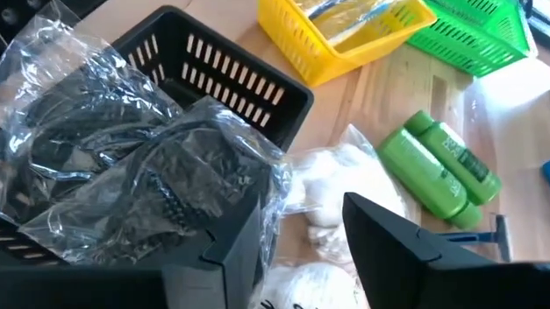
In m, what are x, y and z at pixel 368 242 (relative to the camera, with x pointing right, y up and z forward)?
(0.027, -0.026, 0.082)

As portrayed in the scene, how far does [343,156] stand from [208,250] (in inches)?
6.37

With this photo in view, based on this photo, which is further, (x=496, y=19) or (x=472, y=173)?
(x=496, y=19)

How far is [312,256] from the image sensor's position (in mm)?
189

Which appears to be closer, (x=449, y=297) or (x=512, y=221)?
(x=449, y=297)

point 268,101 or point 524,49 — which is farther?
point 524,49

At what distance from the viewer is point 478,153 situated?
29.6cm

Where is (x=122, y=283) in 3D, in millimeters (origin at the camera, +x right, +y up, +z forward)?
(-18, -15, 34)

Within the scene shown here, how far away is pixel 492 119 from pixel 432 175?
0.181 metres

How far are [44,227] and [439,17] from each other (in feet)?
1.213

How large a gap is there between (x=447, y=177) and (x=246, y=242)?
214mm

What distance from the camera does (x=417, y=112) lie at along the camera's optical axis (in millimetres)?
267

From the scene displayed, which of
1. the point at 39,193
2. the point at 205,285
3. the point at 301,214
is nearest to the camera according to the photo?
the point at 205,285

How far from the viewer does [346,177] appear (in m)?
0.194

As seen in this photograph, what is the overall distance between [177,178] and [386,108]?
22.1 centimetres

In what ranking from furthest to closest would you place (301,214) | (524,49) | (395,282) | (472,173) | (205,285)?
(524,49) > (472,173) > (301,214) > (395,282) > (205,285)

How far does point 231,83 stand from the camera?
0.649 ft

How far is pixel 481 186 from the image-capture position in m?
0.241

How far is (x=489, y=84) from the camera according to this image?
1.196ft

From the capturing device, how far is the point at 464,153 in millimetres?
249

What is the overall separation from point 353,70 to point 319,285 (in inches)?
8.44

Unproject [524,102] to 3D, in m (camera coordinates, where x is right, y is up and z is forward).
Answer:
(0.335, 0.070, 0.373)

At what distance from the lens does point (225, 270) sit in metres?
0.058
